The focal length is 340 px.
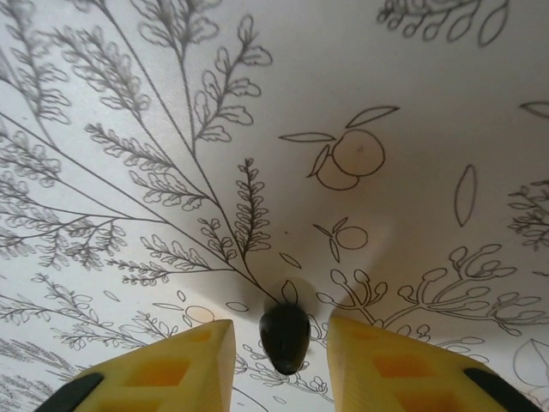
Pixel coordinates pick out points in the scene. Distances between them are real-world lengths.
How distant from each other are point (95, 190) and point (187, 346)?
40 millimetres

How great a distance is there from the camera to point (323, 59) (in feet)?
0.164

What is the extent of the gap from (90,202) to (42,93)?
0.084ft

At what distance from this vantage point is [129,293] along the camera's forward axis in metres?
0.099

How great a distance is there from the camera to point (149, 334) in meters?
0.113

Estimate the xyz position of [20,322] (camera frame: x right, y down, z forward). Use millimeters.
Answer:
(-95, 43, 123)

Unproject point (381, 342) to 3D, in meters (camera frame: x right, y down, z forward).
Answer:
(0.023, 0.030, 0.074)

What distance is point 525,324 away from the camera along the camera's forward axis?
81 millimetres

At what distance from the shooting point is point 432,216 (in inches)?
2.56

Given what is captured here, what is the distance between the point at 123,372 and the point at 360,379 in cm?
4.5

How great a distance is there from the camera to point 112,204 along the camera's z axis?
0.250 ft

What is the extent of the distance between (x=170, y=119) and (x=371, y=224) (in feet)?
0.144

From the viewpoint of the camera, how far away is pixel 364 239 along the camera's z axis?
7.1 cm

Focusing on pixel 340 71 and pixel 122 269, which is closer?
pixel 340 71

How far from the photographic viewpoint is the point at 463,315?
82 millimetres

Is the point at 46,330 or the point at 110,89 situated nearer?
the point at 110,89

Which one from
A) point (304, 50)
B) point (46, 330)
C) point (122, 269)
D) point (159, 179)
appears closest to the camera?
point (304, 50)

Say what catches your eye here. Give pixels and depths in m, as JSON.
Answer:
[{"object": "floral tablecloth", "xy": [412, 77], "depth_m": 0.050}]
